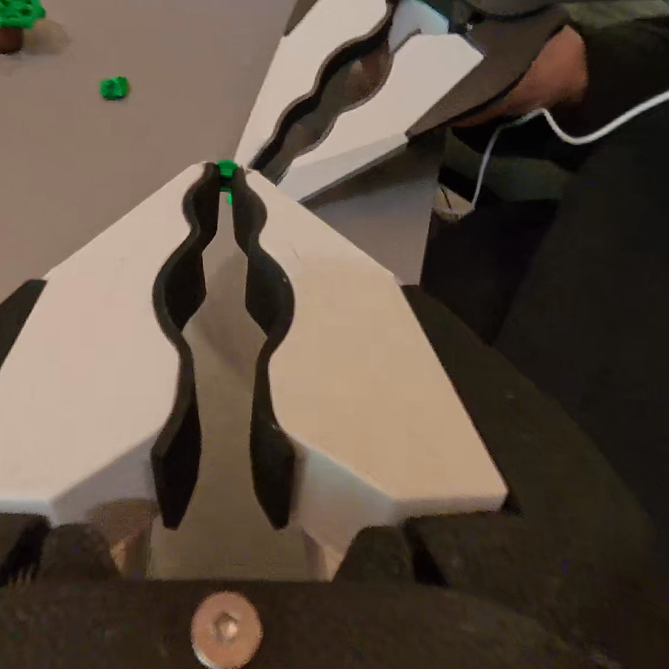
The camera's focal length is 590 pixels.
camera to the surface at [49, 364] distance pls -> 7.7 centimeters
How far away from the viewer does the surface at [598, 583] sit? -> 6.8 centimeters
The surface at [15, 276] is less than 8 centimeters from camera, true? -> no
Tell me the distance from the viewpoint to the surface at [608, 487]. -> 7.6 centimeters
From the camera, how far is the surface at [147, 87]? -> 23.6 centimeters
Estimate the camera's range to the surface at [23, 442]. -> 6.8 centimeters
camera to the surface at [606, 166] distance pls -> 27.3 centimeters
